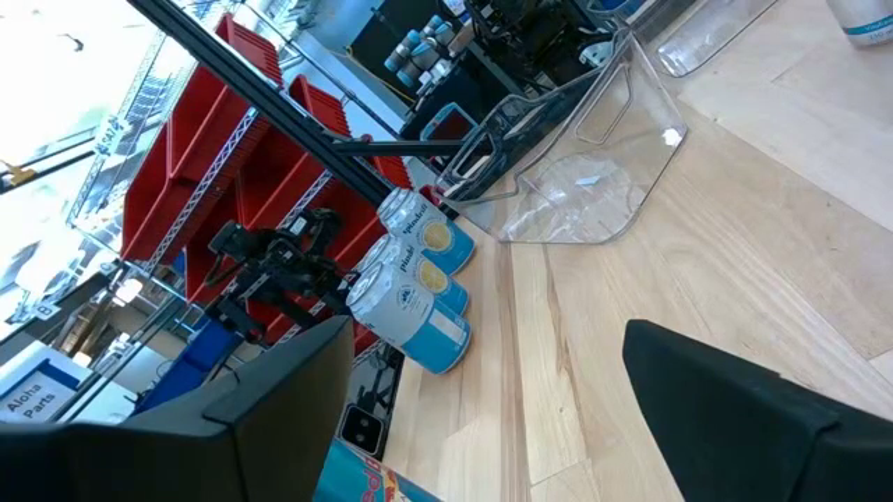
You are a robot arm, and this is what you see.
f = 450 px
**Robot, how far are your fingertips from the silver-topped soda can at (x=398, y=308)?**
32.5 cm

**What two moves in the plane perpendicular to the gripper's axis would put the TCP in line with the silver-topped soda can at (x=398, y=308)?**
left: 5.8 cm, down: 14.4 cm

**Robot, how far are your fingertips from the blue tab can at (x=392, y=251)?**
38.4 cm

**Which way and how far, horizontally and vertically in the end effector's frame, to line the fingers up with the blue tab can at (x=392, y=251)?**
left: 7.1 cm, down: 11.4 cm

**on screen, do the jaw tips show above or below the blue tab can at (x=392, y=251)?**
below

